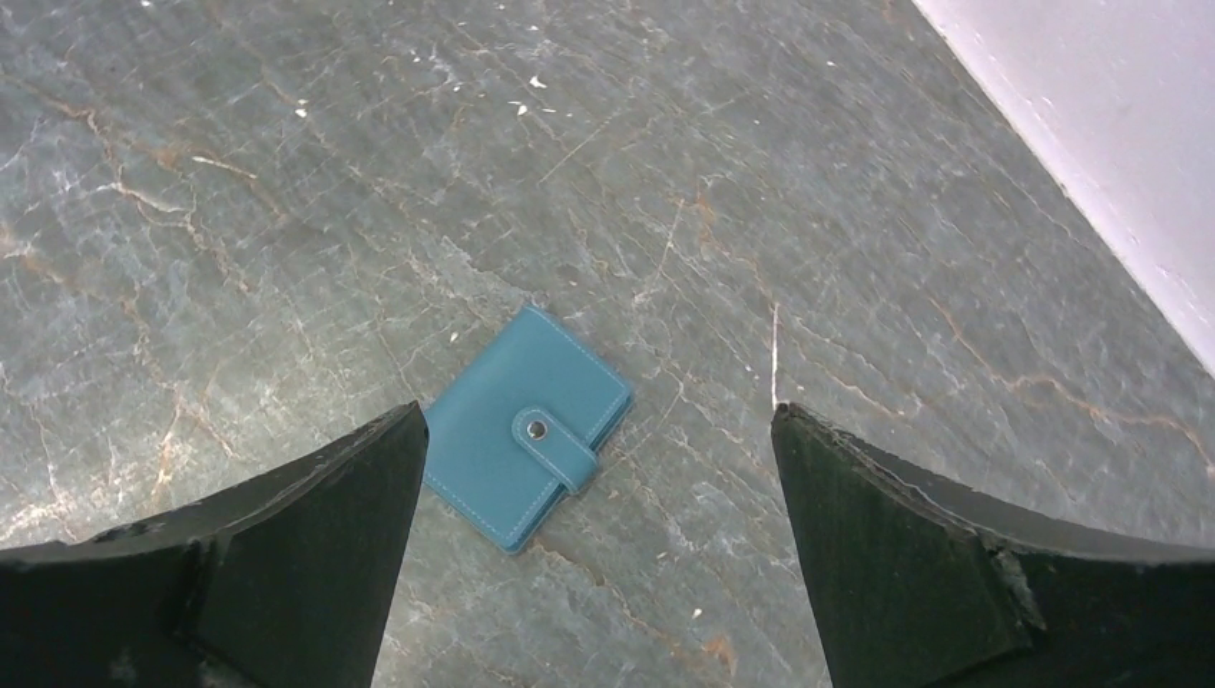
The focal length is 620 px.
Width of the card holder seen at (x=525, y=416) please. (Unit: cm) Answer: Just about 10.3 cm.
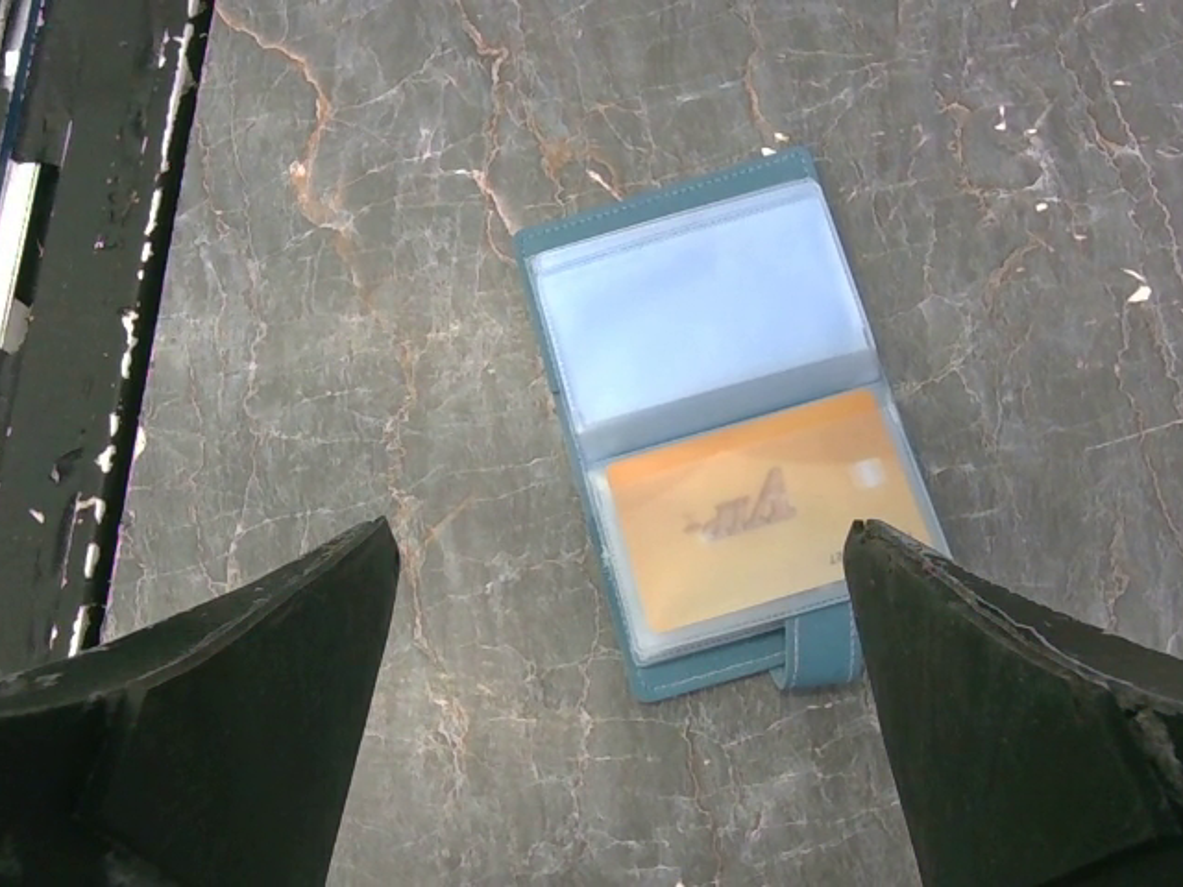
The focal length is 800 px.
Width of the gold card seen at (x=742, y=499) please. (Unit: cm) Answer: Just about 5.3 cm.
